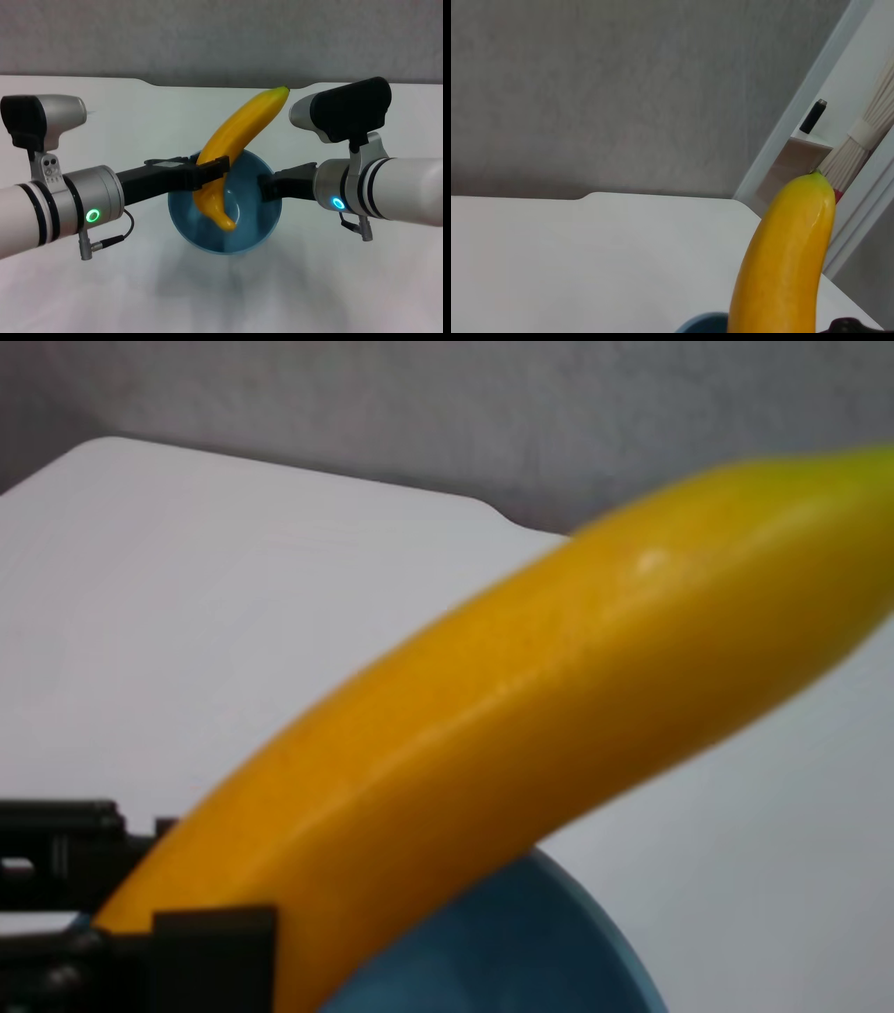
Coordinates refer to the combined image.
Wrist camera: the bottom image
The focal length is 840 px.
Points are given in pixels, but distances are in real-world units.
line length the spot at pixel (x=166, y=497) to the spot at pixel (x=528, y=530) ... 29.5 centimeters
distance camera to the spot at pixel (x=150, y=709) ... 47.4 centimeters
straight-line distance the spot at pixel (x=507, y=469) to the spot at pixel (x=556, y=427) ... 5.2 centimeters
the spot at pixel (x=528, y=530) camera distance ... 56.6 centimeters
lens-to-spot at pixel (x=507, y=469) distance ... 59.0 centimeters
